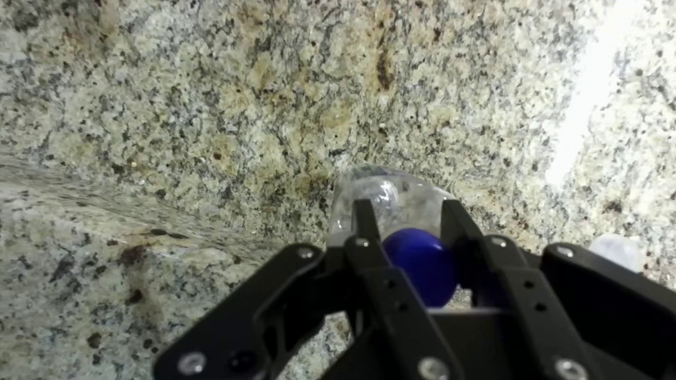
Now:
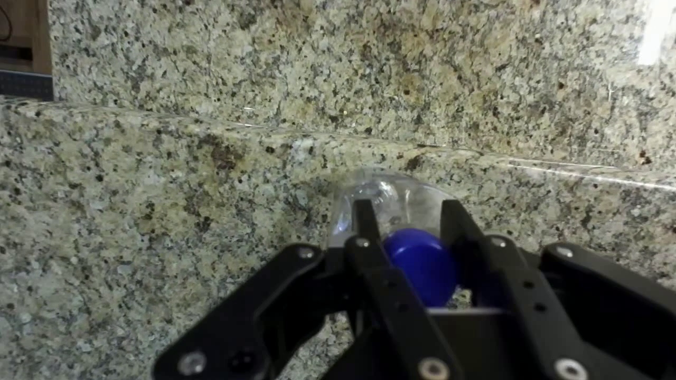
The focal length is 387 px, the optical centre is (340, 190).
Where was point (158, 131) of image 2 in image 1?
out of view
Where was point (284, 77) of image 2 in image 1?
[62, 102]
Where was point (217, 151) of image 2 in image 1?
out of view
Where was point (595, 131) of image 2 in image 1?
hidden
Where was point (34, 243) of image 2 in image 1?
out of view
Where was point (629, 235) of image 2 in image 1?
out of view
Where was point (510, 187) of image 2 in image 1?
hidden
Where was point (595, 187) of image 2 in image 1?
hidden
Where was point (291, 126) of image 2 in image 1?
[60, 166]
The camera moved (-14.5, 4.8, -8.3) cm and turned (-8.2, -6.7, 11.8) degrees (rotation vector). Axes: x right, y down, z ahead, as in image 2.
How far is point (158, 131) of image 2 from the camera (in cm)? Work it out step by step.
In image 1: out of view, so can't triangulate
Depth by eye ≈ 32.2 cm
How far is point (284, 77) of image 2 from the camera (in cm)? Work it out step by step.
In image 1: (62, 102)
Lens distortion: small
Without the rotation = (62, 102) rotated by (8.2, 6.7, -11.8) degrees = (101, 104)
Parallax in x = 101 - 284 = -183 px
Pixels from centre = 101 - 340 = -239 px
Depth = (focal length · move right - pixels from centre · move ahead) / parallax = (387 · (-14.5) - (-239) · (-8.3)) / (-183) = (-5611.5 - 1983.7) / (-183) = -7595.2 / (-183) = 41.5 cm
